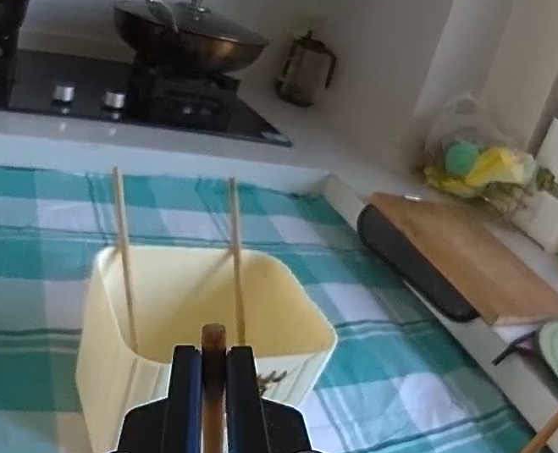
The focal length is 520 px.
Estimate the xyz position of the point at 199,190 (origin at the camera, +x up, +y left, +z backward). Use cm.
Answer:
(5.6, 12.1, -79.0)

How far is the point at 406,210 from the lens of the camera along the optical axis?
0.809m

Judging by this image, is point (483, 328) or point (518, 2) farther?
point (518, 2)

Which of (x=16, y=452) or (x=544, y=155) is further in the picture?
(x=544, y=155)

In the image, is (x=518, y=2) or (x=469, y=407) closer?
(x=469, y=407)

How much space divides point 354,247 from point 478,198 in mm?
375

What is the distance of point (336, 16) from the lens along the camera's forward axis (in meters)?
1.276

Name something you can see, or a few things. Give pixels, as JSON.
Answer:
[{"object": "dark brown chopstick", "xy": [212, 430]}, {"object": "cream tub", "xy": [212, 313]}]

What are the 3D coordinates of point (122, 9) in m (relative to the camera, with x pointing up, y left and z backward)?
(0.403, 0.280, -0.877)

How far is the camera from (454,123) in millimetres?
1037

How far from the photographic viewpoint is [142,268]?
394 mm

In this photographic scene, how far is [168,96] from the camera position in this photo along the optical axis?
0.953 m

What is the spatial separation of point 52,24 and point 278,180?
27.22 inches

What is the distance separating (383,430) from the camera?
477 mm

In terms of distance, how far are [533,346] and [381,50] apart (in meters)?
0.785

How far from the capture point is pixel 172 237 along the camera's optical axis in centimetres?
66.0

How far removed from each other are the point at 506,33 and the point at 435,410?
0.881m

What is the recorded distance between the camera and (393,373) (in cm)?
55.8
